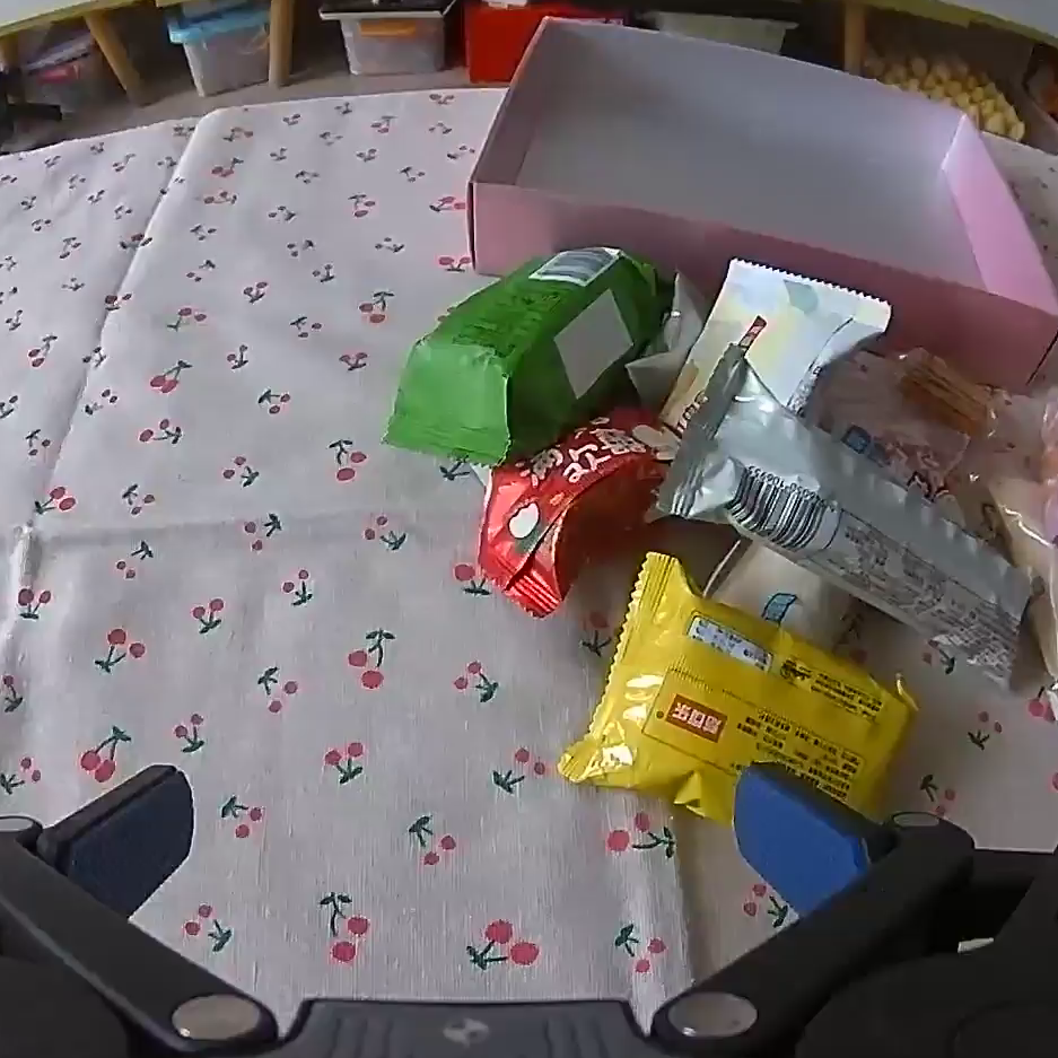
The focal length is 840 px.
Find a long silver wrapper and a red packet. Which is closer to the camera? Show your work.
Long silver wrapper: at (841, 521), depth ≈ 20.2 cm
Red packet: at (565, 509), depth ≈ 22.4 cm
Compare the depths: 20.2 < 22.4
Closer to the camera: long silver wrapper
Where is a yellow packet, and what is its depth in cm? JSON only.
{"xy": [740, 701], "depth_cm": 20.3}
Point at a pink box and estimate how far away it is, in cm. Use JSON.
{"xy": [865, 271], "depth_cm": 27.3}
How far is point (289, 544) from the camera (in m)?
0.264
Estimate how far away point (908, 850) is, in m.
0.084
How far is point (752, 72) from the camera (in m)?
0.374
